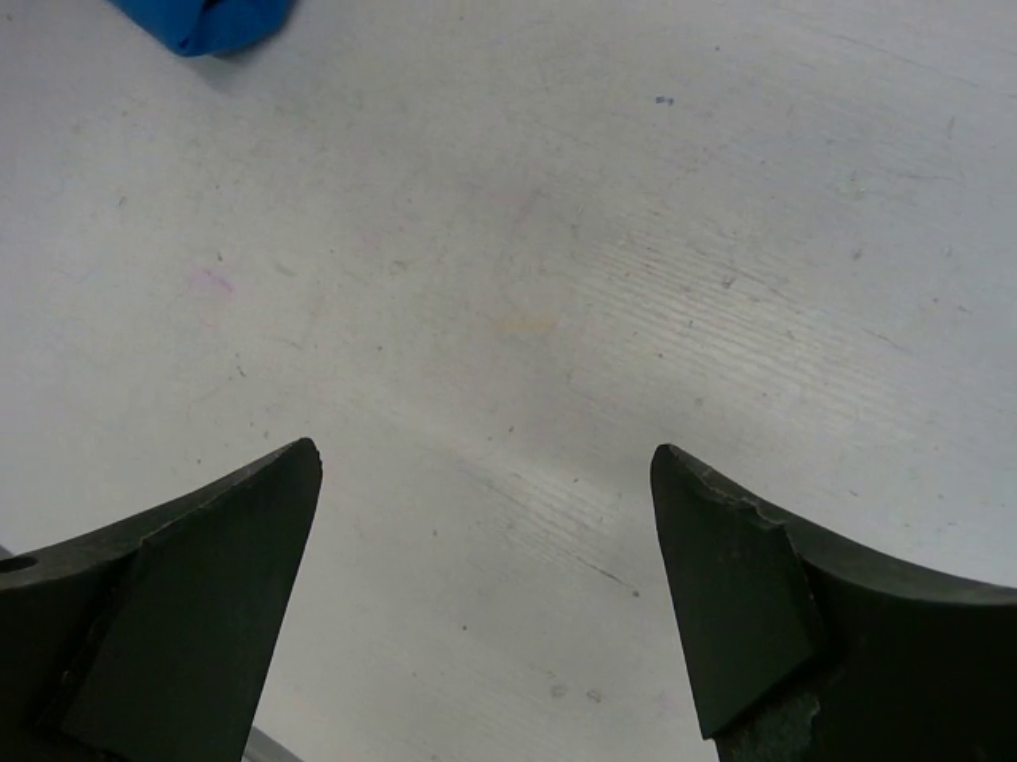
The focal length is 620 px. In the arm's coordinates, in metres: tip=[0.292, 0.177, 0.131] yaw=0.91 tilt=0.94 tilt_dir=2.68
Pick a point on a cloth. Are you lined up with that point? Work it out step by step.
Cloth: at (193, 27)
Going straight down, the gripper lands at: (565, 436)
Gap right in the image ≈ -0.170 m
Gap up in the image ≈ 0.184 m
Image right, in the arm's axes = (cos(yaw), sin(yaw)) = (cos(0.91), sin(0.91)) = (0.614, 0.790)
Image up, in the arm's axes = (-sin(yaw), cos(yaw)) = (-0.790, 0.614)
Move = gap right * image right + gap up * image up = -0.170 * (0.614, 0.790) + 0.184 * (-0.790, 0.614) = (-0.250, -0.021) m
New position = tip + move = (0.292, 0.177) + (-0.250, -0.021) = (0.042, 0.156) m
Distance to move = sqrt((-0.250)^2 + (-0.021)^2) = 0.251 m
Lined up (within 0.02 m)? 0.251 >= 0.02, so no
